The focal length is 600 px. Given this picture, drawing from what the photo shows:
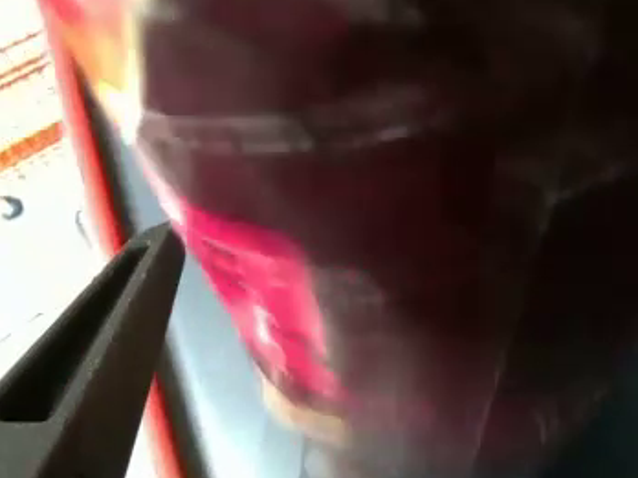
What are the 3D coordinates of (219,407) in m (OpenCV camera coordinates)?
(-0.032, 0.055, 0.195)

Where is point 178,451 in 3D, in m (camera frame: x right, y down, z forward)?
(-0.044, 0.067, 0.191)

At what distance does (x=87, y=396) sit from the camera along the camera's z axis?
82mm

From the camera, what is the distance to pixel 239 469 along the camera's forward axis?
18.3 centimetres

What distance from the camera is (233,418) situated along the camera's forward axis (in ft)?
0.63

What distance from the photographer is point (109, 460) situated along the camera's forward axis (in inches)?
3.51

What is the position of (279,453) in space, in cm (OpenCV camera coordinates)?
(-1.2, 6.6, 18.3)

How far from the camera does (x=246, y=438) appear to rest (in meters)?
0.19

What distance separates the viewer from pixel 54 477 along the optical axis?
7.2cm

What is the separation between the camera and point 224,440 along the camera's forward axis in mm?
189

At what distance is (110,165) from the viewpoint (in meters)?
0.27

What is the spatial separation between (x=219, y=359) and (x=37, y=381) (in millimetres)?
122

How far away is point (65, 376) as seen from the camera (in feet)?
0.29
